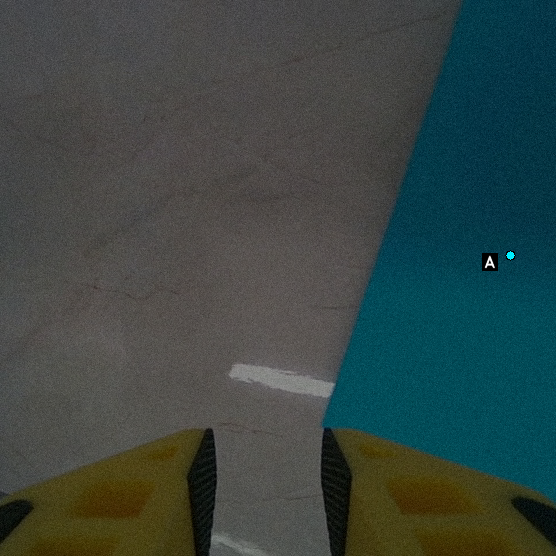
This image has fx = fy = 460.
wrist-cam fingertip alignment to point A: 8.5 centimeters right, 1.1 centimeters up
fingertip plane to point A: 7.7 centimeters
